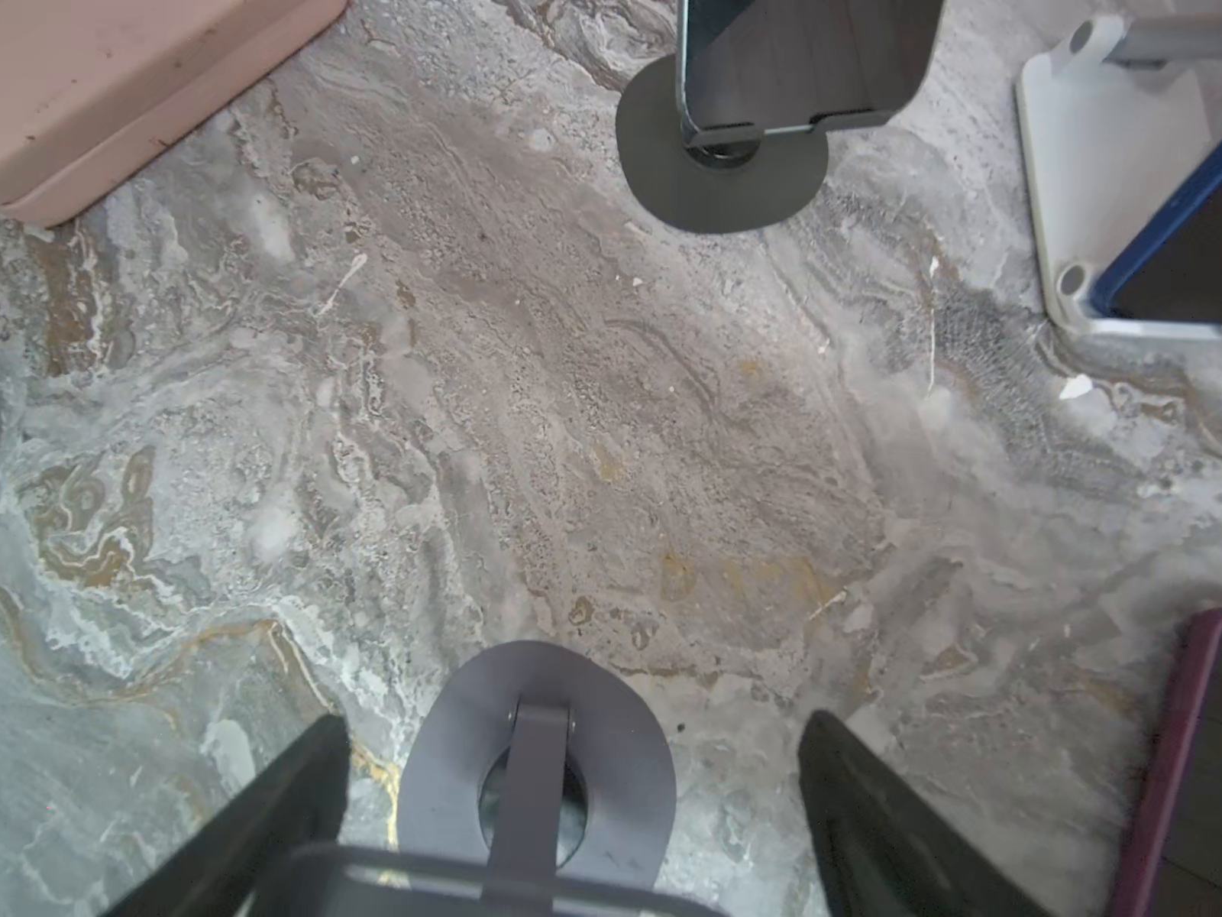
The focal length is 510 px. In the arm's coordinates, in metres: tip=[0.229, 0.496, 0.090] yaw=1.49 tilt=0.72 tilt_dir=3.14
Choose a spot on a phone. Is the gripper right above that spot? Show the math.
Phone: at (784, 65)
Going straight down, the gripper lands at: (583, 675)
Gap right in the image ≈ 0.061 m
Gap up in the image ≈ 0.155 m
Image right, in the arm's axes = (cos(yaw), sin(yaw)) = (cos(1.49), sin(1.49)) = (0.081, 0.997)
Image up, in the arm's axes = (-sin(yaw), cos(yaw)) = (-0.997, 0.081)
Move = gap right · image right + gap up · image up = 0.061 · (0.081, 0.997) + 0.155 · (-0.997, 0.081) = (-0.150, 0.073) m
New position = tip + move = (0.229, 0.496) + (-0.150, 0.073) = (0.079, 0.569) m
Length of the move = √((-0.150)² + 0.073²) = 0.167 m
Lined up (within 0.02 m)? 0.167 ≥ 0.02, so no
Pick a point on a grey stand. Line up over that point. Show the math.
Grey stand: at (733, 186)
Going straight down, the gripper lands at: (583, 675)
Gap right in the image ≈ 0.062 m
Gap up in the image ≈ 0.168 m
Image right, in the arm's axes = (cos(yaw), sin(yaw)) = (cos(1.49), sin(1.49)) = (0.081, 0.997)
Image up, in the arm's axes = (-sin(yaw), cos(yaw)) = (-0.997, 0.081)
Move = gap right · image right + gap up · image up = 0.062 · (0.081, 0.997) + 0.168 · (-0.997, 0.081) = (-0.162, 0.075) m
New position = tip + move = (0.229, 0.496) + (-0.162, 0.075) = (0.067, 0.571) m
Length of the move = √((-0.162)² + 0.075²) = 0.179 m
Lined up already (within 0.02 m)? 0.179 ≥ 0.02, so no
